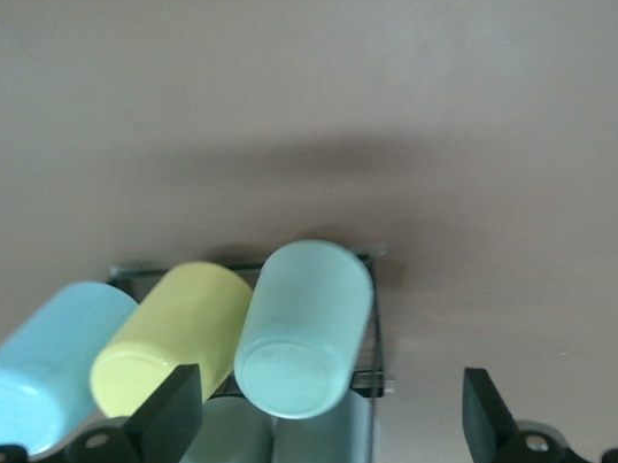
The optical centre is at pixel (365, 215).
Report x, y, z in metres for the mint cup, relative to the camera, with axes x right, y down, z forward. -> (-0.030, 0.054, 0.215)
